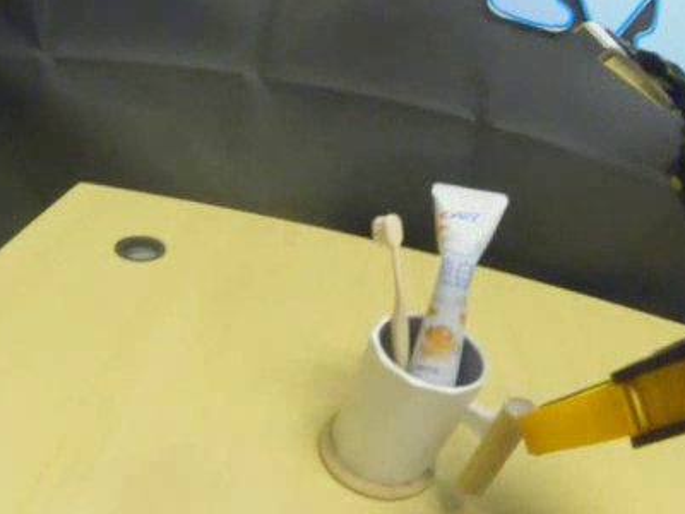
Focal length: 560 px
Prompt: So how far away from us is the point at (x=144, y=158) in this picture? Give it in cm. Reply in plain English.
Response: Looks like 80.8 cm.

Prompt: Depth estimate for the point at (x=101, y=59), please. Give it in cm. Reply in plain English.
Response: Maybe 73.8 cm.

Prompt: The point at (x=156, y=14) from the point at (x=101, y=59), distance? Give it in cm. Reply in plain English.
Response: About 12.0 cm apart.

Prompt: Tell me how far into the scene the point at (x=547, y=487) sits, measured from the camera. Give it in cm. Reply in plain English.
Response: 38.3 cm from the camera.

Prompt: Please determine how far apart the point at (x=153, y=338) and the point at (x=144, y=158) are. Give it in cm. Reply in plain English.
Response: 48.8 cm or so.

Prompt: Which has the lower depth value, the point at (x=156, y=14) or the point at (x=91, y=340)? Reply in plain English.
Response: Going with the point at (x=91, y=340).

Prompt: From this vantage point, how far off is the point at (x=153, y=338)? Give it in cm. Reply in plain English.
Response: It's 42.2 cm away.

